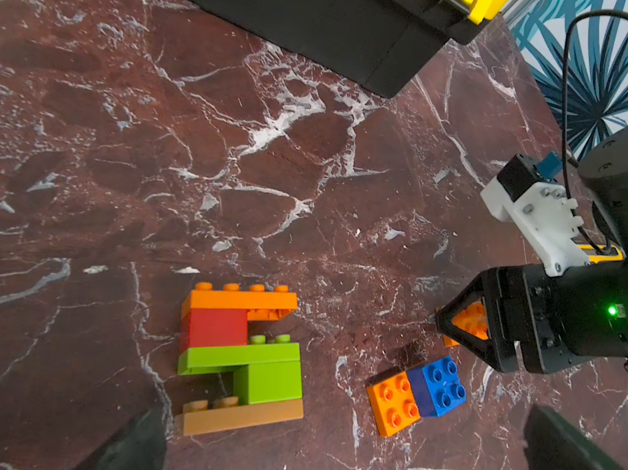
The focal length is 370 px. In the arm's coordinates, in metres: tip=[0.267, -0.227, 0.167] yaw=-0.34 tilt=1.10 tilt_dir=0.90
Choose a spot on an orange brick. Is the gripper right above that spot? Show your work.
Orange brick: at (391, 397)
Spot straight below the gripper: (210, 436)
Error right in the image: about 0.126 m
Error up in the image: about 0.024 m
Image right, in the arm's axes = (cos(yaw), sin(yaw)) = (cos(-0.34), sin(-0.34)) = (0.943, -0.333)
Image up, in the arm's axes = (-sin(yaw), cos(yaw)) = (0.333, 0.943)
Move = error right * image right + error up * image up = 0.126 * (0.943, -0.333) + 0.024 * (0.333, 0.943) = (0.127, -0.019) m
Target = tip + move = (0.267, -0.227) + (0.127, -0.019) = (0.394, -0.246) m
Length of the move = sqrt(0.127^2 + (-0.019)^2) = 0.128 m
Lined up (within 0.02 m)? 0.128 >= 0.02, so no
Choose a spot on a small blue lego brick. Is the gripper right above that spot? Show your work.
Small blue lego brick: at (439, 392)
Spot straight below the gripper: (210, 436)
Error right in the image: about 0.156 m
Error up in the image: about 0.027 m
Image right, in the arm's axes = (cos(yaw), sin(yaw)) = (cos(-0.34), sin(-0.34)) = (0.943, -0.333)
Image up, in the arm's axes = (-sin(yaw), cos(yaw)) = (0.333, 0.943)
Move = error right * image right + error up * image up = 0.156 * (0.943, -0.333) + 0.027 * (0.333, 0.943) = (0.156, -0.026) m
Target = tip + move = (0.267, -0.227) + (0.156, -0.026) = (0.423, -0.253) m
Length of the move = sqrt(0.156^2 + (-0.026)^2) = 0.158 m
Lined up (within 0.02 m)? 0.158 >= 0.02, so no
